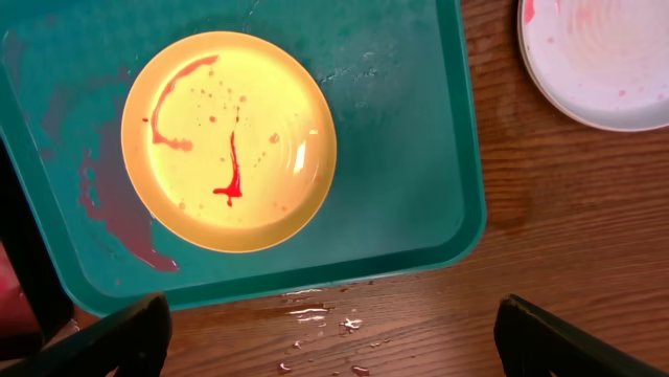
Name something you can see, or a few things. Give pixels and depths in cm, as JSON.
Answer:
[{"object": "pale plate", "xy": [606, 58], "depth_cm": 26.6}]

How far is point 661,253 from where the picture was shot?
301mm

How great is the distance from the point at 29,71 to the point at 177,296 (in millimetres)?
246

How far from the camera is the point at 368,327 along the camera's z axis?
33.8 centimetres

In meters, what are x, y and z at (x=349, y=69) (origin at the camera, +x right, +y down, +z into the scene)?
(0.015, -0.098, 0.283)

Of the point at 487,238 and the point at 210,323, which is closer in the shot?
the point at 487,238

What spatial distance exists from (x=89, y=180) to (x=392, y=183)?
0.941 ft

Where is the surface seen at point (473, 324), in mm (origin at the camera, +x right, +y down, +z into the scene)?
(138, 133, 329)

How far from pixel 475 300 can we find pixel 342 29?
0.27 metres

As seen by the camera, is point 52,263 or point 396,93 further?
point 52,263

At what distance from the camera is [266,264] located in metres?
0.33

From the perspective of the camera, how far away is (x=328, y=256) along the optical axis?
1.054 feet

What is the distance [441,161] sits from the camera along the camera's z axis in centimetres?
29.5

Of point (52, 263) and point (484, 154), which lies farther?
point (52, 263)

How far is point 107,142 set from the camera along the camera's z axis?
1.025ft

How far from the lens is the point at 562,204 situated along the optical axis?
29.8 centimetres

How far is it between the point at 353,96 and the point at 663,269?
0.32 meters

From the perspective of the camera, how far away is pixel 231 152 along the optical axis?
30.4cm
